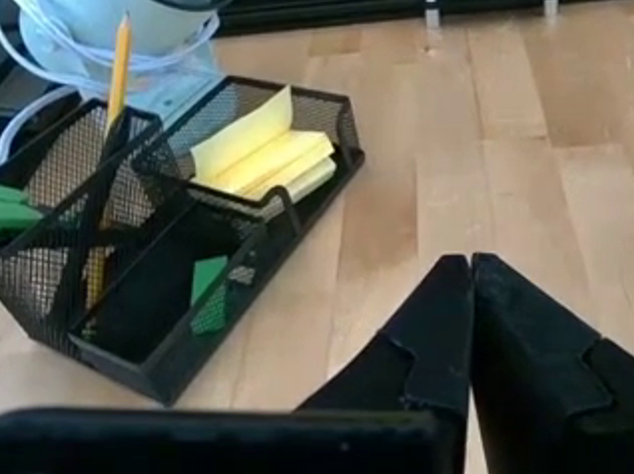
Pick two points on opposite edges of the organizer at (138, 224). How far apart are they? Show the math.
Real size ≈ 20.2 cm
Edges: (41, 341), (248, 81)
Size in pixels = √((248 - 41)² + (341 - 81)²) = 332 px
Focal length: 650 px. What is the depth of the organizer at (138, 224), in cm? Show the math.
Depth = focal length × real size / size in pixels = 650 × 20.2 / 332 = 39.5 cm
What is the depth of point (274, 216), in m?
0.38
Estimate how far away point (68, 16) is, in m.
0.40
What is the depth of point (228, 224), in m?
0.38
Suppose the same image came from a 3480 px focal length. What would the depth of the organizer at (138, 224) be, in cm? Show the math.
Depth = focal length × real size / size in pixels = 3480 × 20.2 / 332 = 211.7 cm
